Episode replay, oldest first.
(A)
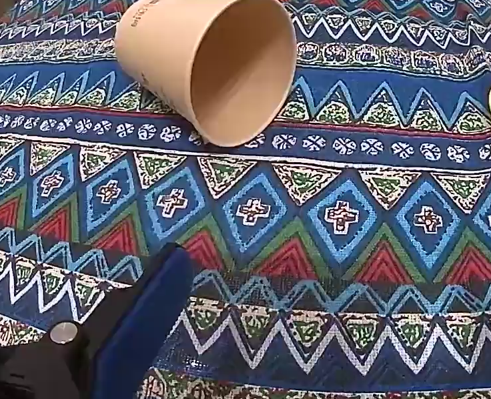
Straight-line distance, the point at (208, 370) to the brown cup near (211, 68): 158 millimetres.
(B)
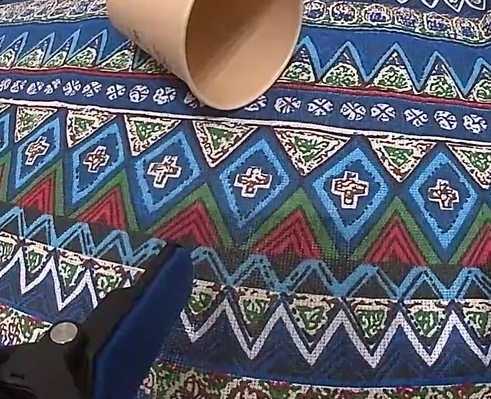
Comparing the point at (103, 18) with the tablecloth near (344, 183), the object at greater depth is the point at (103, 18).
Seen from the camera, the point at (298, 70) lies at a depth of 189 millimetres.
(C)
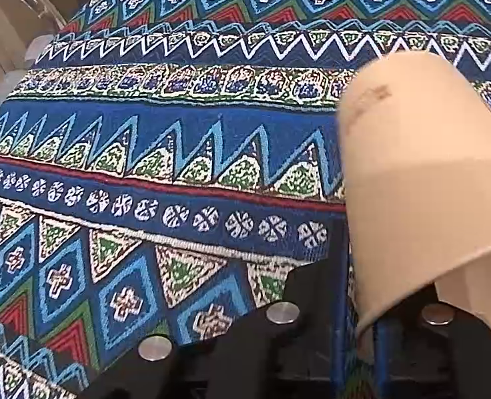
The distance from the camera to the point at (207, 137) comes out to 188 millimetres.
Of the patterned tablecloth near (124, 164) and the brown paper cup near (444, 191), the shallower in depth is the brown paper cup.
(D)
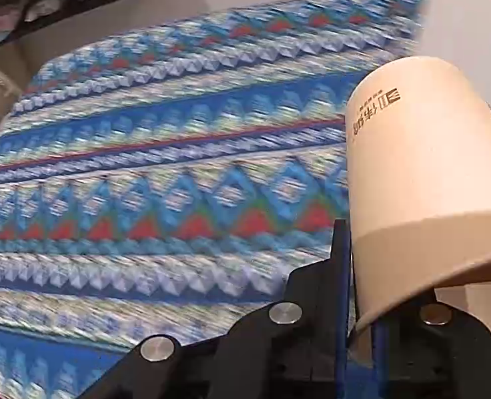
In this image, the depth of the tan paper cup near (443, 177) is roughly 87 millimetres.
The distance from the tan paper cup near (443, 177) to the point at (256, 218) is 155 millimetres.
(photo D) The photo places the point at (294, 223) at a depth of 226 millimetres.
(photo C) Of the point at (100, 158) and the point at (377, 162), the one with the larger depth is the point at (100, 158).
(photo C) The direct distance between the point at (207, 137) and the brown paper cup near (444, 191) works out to 125 millimetres.
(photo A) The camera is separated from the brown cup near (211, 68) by 223 millimetres.
